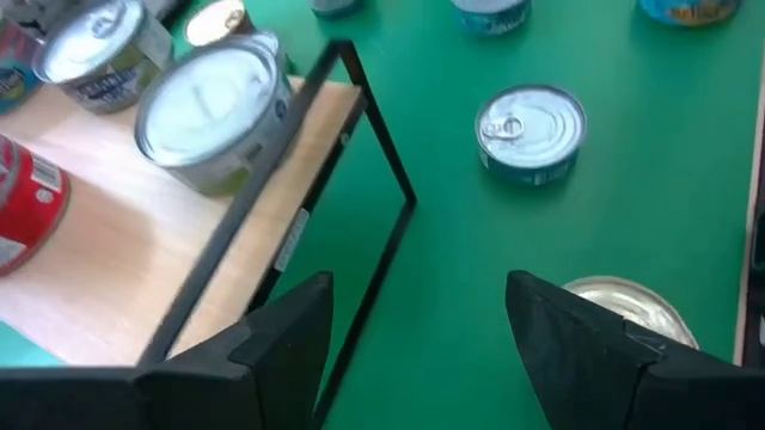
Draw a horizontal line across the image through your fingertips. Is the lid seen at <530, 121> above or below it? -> Above
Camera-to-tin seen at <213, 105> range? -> 20.0 centimeters
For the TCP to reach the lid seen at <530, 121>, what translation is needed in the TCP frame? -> Right 10.7 centimeters, up 2.3 centimeters, forward 22.8 centimeters
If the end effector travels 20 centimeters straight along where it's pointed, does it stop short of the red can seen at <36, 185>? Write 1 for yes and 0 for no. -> 0
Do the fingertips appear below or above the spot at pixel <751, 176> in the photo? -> Below
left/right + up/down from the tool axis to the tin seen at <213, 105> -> Left 10.0 centimeters, up 4.2 centimeters
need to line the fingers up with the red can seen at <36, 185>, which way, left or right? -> Left
